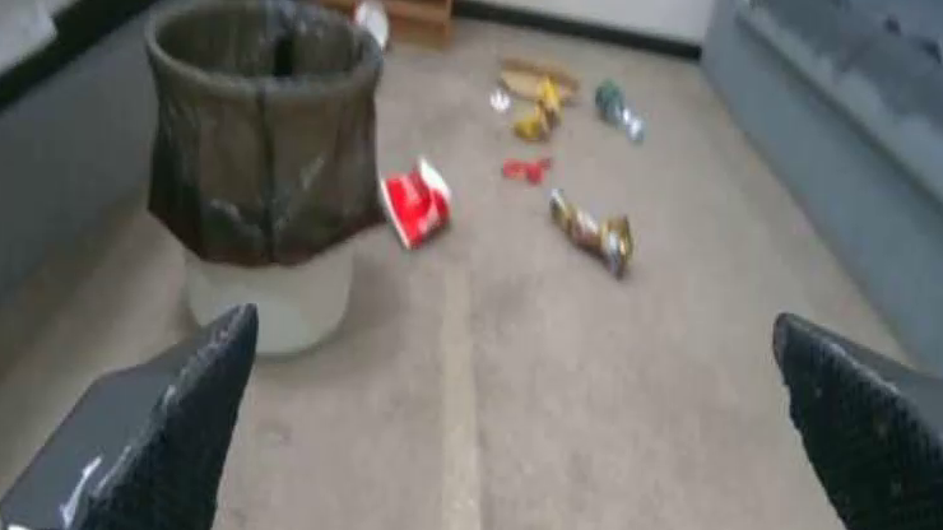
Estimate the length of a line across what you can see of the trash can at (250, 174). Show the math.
Real span: about 24.0 cm
Edge pixels: (151, 174), (376, 174)
Span in the image = 376 - 151 = 225 px
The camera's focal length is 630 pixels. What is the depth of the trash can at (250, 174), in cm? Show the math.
Depth = focal length * real span / span in the image = 630 * 24.0 / 225 = 67.2 cm
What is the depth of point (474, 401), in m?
0.735
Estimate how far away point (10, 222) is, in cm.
73.0
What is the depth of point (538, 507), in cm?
63.7
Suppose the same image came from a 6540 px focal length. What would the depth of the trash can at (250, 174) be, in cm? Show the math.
Depth = focal length * real span / span in the image = 6540 * 24.0 / 225 = 697.6 cm
